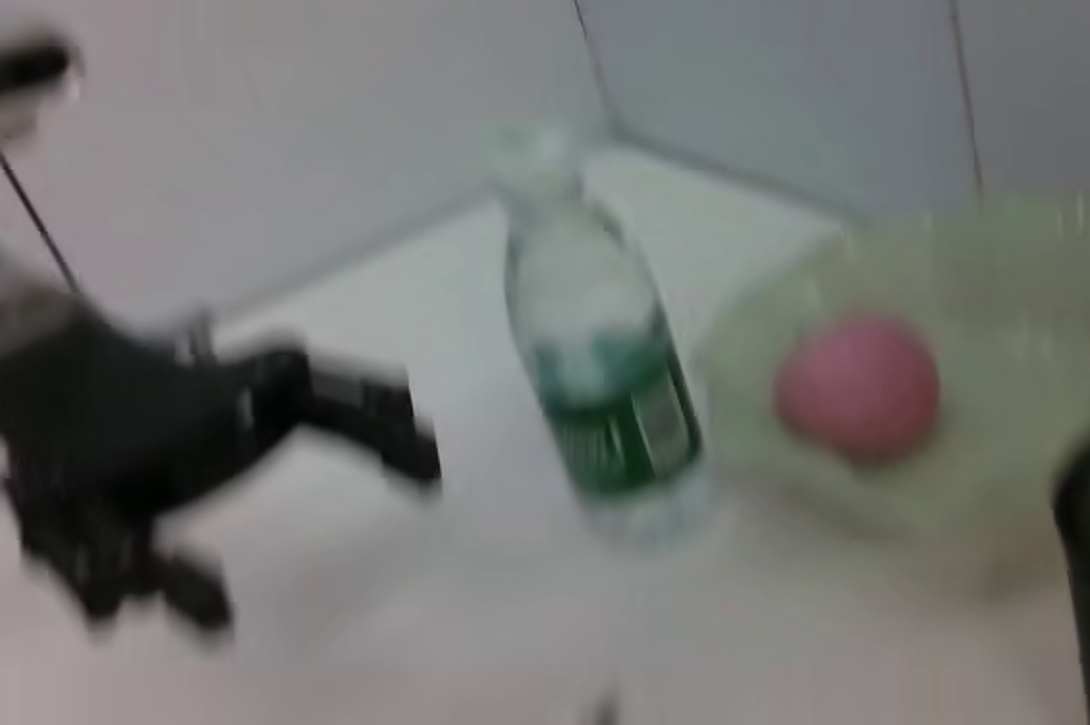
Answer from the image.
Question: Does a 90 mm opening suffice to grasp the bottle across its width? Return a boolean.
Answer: True

